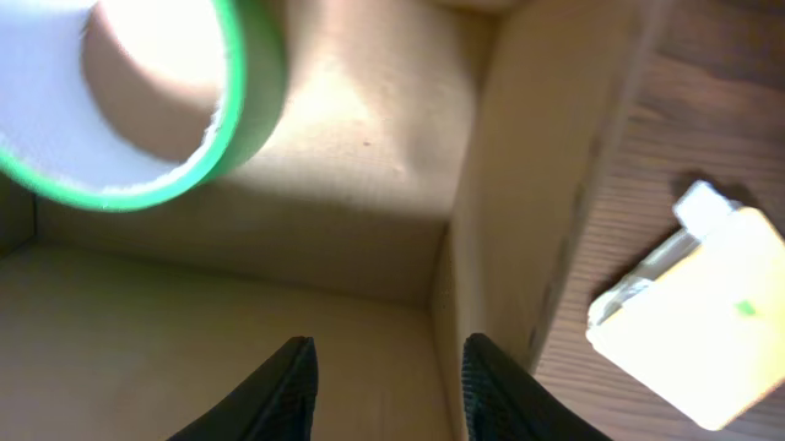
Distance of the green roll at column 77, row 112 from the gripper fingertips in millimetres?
151

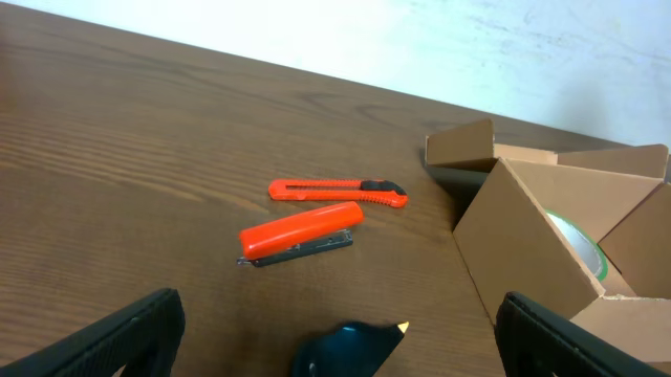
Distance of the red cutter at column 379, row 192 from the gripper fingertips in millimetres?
271

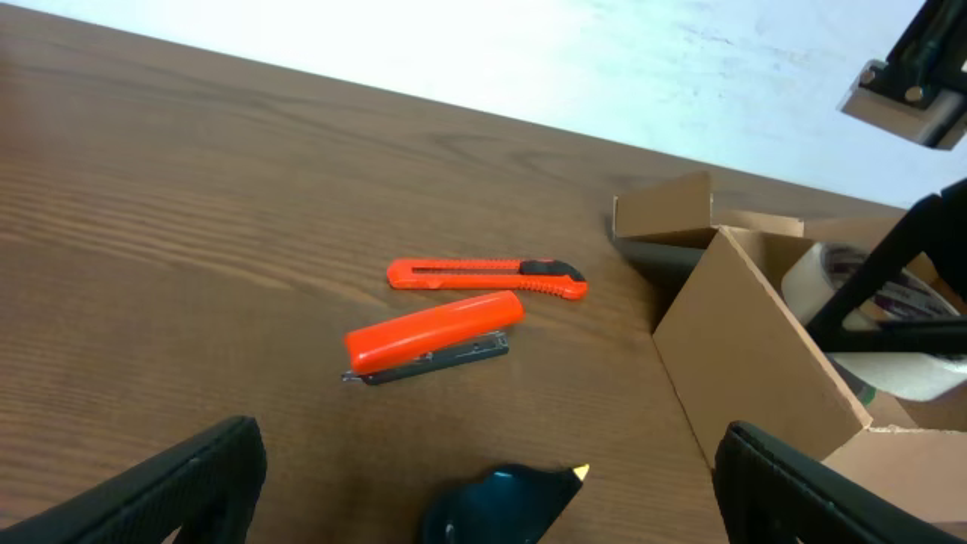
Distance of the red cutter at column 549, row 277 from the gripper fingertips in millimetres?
272

